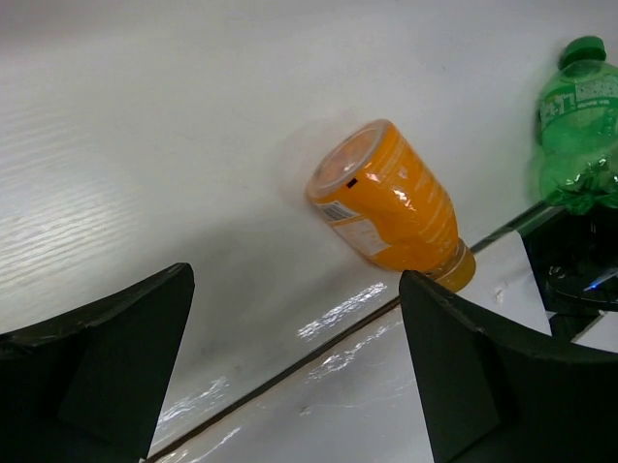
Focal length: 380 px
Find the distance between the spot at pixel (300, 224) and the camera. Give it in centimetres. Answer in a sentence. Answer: From the viewpoint of this photo, the spot at pixel (300, 224) is 23.9cm away.
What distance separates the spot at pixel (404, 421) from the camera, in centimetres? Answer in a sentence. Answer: Seen from the camera, the spot at pixel (404, 421) lies at a depth of 26.0cm.
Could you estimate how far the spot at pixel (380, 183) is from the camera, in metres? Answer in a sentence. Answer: The depth of the spot at pixel (380, 183) is 0.196m.
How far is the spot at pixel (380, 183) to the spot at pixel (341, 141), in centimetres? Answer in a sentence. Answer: The segment joining the spot at pixel (380, 183) and the spot at pixel (341, 141) has a length of 7.0cm.
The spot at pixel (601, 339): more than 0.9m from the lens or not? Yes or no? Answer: No
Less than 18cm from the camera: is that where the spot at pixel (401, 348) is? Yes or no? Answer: No
